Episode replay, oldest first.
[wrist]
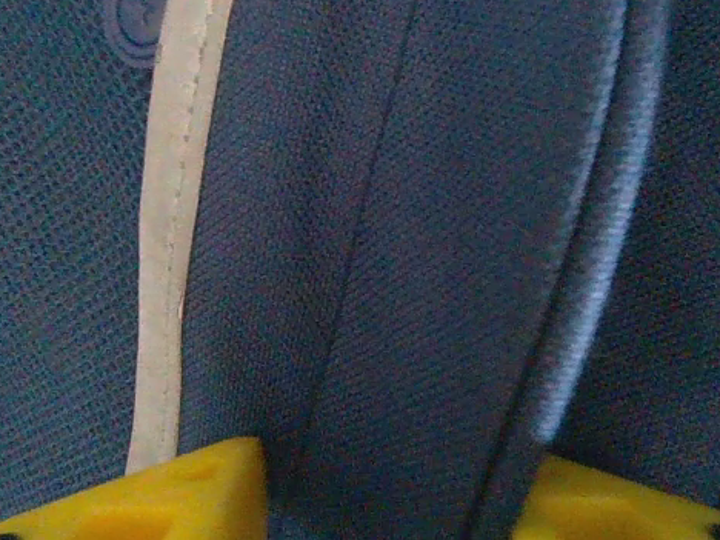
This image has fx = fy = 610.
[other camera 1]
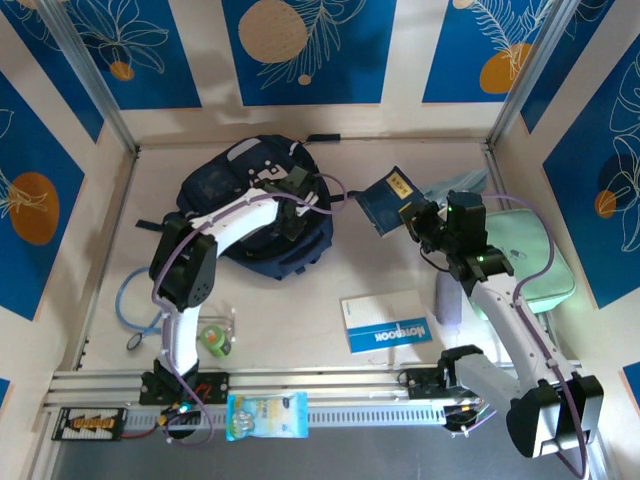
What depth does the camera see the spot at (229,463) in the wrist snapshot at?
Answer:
Roughly 8.2 centimetres
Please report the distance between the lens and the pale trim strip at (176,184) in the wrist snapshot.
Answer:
Roughly 9.2 centimetres
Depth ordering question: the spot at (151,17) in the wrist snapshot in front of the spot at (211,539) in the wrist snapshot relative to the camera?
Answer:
No
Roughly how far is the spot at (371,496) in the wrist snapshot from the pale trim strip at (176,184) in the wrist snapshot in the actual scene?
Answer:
Roughly 5.4 centimetres
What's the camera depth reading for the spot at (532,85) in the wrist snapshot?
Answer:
Roughly 6.9 centimetres
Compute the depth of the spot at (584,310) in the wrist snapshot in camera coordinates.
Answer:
Roughly 6.8 centimetres
